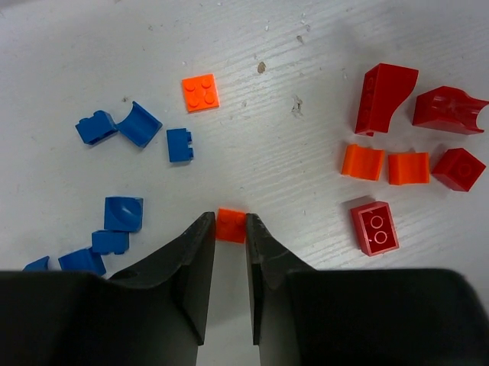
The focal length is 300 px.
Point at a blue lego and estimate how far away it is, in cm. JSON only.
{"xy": [140, 126], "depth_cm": 14.4}
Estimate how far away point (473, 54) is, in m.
0.154
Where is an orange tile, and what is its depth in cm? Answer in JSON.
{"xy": [362, 163], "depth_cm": 15.0}
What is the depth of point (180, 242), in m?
0.103
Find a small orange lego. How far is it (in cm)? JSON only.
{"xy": [199, 88], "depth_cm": 14.8}
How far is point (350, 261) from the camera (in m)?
0.157
